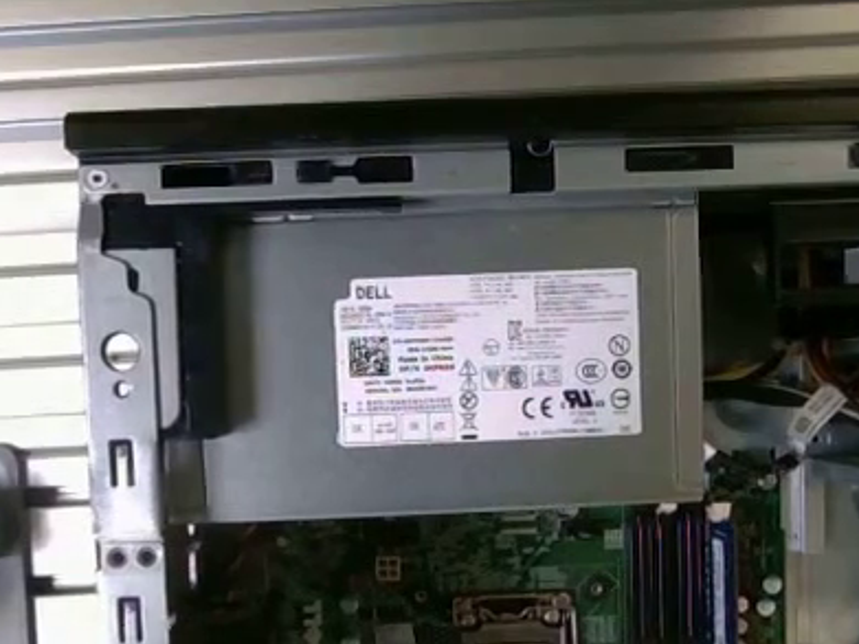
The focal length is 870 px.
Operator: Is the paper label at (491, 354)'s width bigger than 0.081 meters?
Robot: No
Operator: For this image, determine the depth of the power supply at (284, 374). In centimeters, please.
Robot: About 22.3 centimeters from the camera.
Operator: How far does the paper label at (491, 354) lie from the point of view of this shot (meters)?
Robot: Around 0.223 meters.
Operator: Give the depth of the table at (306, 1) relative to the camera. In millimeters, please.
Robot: I'd estimate 363 millimeters.
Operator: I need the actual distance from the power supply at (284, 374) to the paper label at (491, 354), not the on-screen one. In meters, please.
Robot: Somewhere around 0.053 meters.
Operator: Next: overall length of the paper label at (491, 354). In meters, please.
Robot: It comes to about 0.079 meters.
